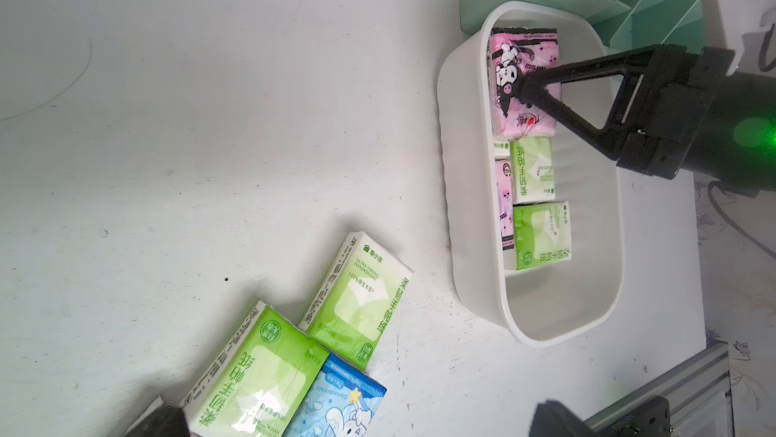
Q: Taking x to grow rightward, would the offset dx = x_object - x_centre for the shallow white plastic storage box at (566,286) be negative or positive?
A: positive
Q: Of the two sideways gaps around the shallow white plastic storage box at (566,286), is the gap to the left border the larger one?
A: yes
